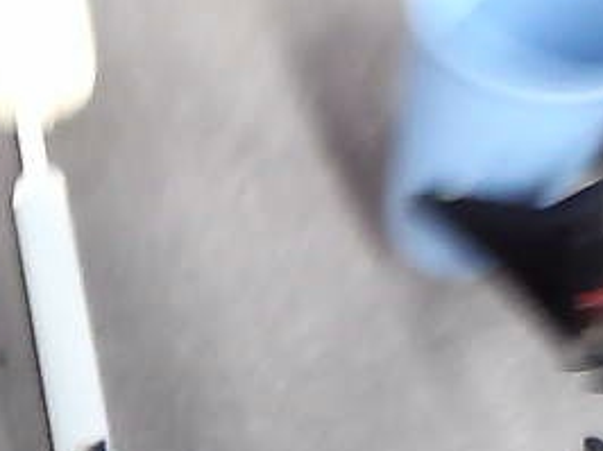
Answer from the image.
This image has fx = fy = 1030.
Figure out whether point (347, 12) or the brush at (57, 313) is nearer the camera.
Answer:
The brush at (57, 313) is closer.
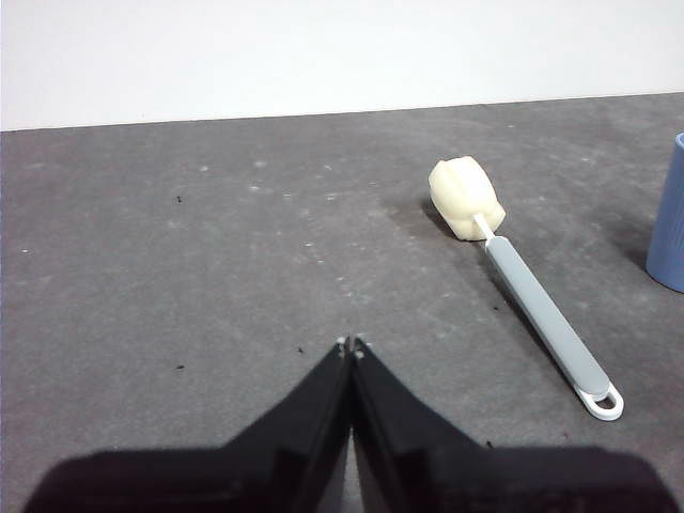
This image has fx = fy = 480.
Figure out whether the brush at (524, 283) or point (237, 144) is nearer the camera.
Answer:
The brush at (524, 283) is closer.
